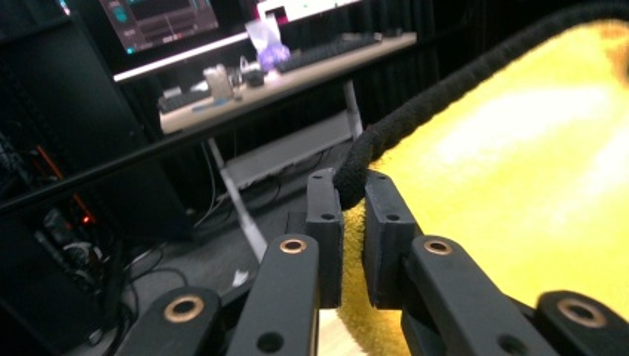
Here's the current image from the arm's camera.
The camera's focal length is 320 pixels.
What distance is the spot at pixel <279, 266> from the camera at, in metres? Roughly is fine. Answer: 0.07 metres.
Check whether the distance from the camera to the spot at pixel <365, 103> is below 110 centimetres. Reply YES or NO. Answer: NO.
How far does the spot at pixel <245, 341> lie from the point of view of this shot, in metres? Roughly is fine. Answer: 0.05 metres.
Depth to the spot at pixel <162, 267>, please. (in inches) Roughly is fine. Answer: 63 inches.
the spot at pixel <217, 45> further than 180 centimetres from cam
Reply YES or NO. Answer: NO.
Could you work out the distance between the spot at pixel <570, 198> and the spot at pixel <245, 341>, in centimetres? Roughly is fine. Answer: 15 centimetres.
